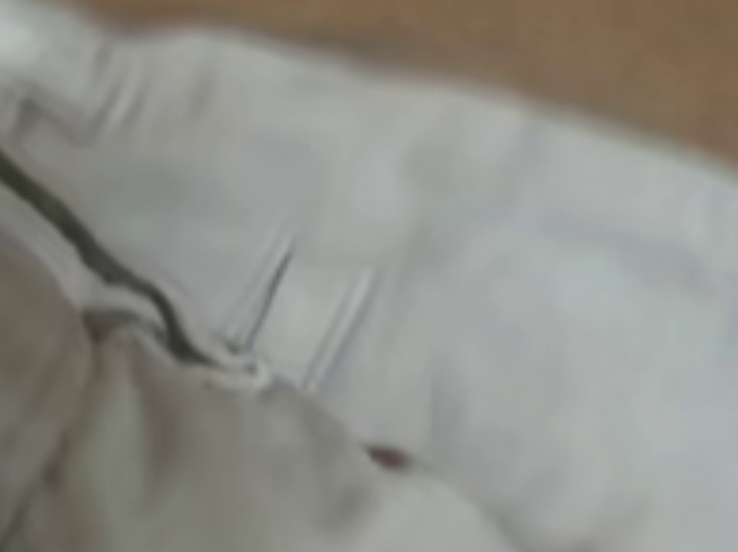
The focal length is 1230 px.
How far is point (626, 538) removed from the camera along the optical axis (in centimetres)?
27.2

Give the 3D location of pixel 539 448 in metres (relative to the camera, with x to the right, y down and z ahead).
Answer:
(0.035, 0.036, 0.268)

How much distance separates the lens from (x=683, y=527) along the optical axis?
27.6 cm

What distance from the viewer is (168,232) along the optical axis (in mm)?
250

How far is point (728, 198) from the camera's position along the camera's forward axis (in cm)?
28.9

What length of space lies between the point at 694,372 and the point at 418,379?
0.208 ft

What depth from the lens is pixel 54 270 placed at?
241 millimetres

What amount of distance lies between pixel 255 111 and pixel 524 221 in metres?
0.06

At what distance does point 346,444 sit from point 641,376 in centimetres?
6.9

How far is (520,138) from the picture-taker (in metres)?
0.28

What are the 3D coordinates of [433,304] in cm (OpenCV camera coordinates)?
(1.3, 0.6, 26.6)

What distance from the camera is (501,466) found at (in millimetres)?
265

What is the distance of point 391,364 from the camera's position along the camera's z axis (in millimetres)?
261

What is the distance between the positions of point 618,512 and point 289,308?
0.08 meters

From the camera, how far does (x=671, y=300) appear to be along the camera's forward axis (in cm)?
28.2

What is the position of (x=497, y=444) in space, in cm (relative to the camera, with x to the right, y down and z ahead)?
(2.6, 3.5, 26.5)
